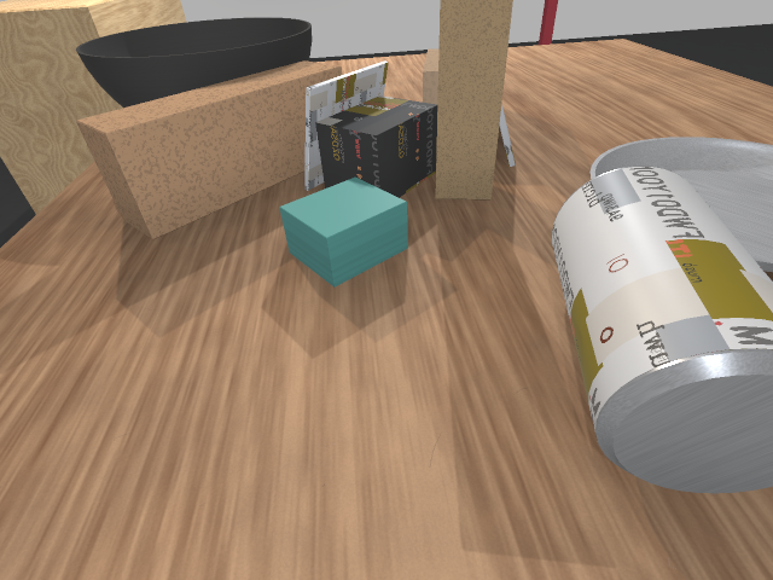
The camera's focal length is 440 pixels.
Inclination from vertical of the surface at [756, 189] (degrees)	90
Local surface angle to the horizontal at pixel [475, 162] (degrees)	90
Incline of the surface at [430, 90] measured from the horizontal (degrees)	90
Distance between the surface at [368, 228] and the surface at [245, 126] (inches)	5.7
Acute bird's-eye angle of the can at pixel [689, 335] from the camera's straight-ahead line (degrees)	12
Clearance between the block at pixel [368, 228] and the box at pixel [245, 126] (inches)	3.5
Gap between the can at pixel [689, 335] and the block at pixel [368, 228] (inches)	3.2
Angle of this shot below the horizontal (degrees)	39
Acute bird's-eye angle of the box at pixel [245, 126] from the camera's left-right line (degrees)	49
